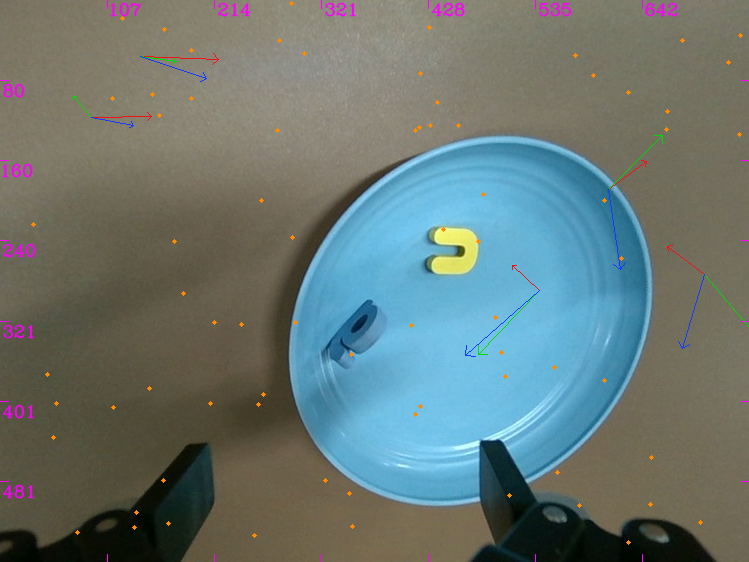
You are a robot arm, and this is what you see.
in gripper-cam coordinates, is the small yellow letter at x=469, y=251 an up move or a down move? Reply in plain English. I'd say up.
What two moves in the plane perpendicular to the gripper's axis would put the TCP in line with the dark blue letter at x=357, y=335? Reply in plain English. Move 2 millimeters to the right and 29 millimeters up.
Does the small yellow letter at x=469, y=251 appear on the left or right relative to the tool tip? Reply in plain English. Right for the small yellow letter at x=469, y=251.
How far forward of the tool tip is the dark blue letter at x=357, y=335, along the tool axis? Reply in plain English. Roughly 52 millimeters ahead of the tips.
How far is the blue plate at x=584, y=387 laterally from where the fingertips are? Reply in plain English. For the blue plate at x=584, y=387: 134 millimeters to the right.
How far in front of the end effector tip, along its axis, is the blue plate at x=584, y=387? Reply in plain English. 99 millimeters.
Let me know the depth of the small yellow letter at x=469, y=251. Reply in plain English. Estimated at 226 millimeters.
